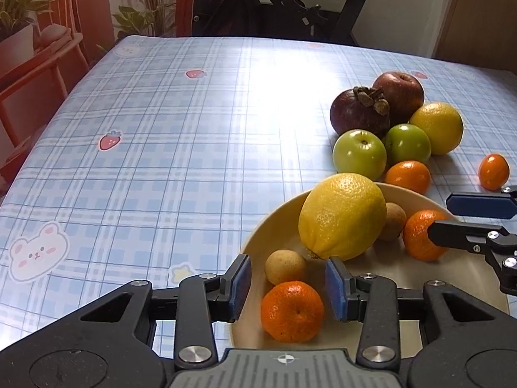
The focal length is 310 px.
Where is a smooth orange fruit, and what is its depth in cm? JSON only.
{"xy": [292, 309], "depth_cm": 16.0}
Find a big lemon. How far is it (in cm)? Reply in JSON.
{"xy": [342, 215], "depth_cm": 18.4}
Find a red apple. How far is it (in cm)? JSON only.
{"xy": [402, 91], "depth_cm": 30.4}
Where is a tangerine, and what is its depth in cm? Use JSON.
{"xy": [419, 245], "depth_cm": 20.6}
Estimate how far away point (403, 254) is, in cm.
22.4
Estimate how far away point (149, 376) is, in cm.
5.1
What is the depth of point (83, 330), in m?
0.061
